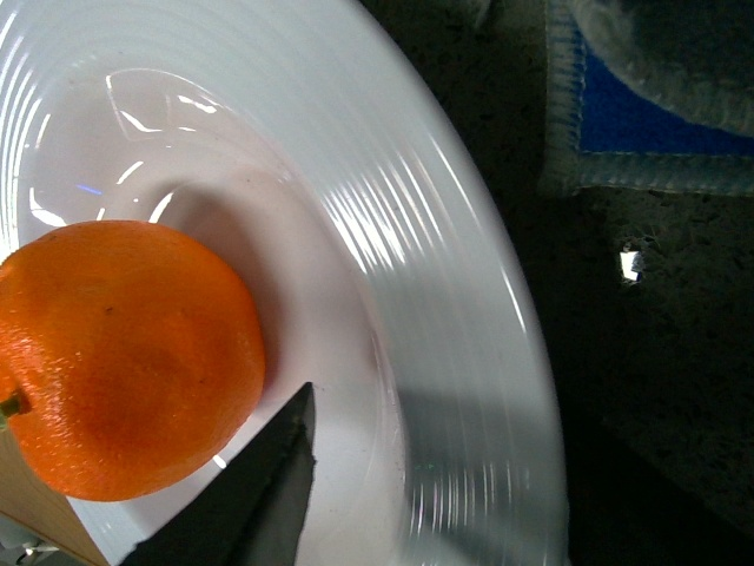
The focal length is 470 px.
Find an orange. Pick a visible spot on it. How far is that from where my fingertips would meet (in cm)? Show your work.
Where the fingertips would meet: at (414, 394), depth ~ 10.0 cm
Orange: at (132, 356), depth ~ 10.3 cm
Ahead = object depth - fingertip depth = 10.3 - 10.0 = 0.3 cm
Right of the fingertips ~ -6.2 cm
Down from the fingertips ~ -0.7 cm
Straight-line distance = sqrt(ahead**2 + right**2 + down**2) = sqrt(0.3**2 + (-6.2)**2 + (-0.7)**2) = 6.2 cm
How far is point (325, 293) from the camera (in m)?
0.122
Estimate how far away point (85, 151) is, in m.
0.140
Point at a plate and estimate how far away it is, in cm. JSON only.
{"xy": [268, 129], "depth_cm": 8.3}
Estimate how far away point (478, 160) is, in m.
0.097
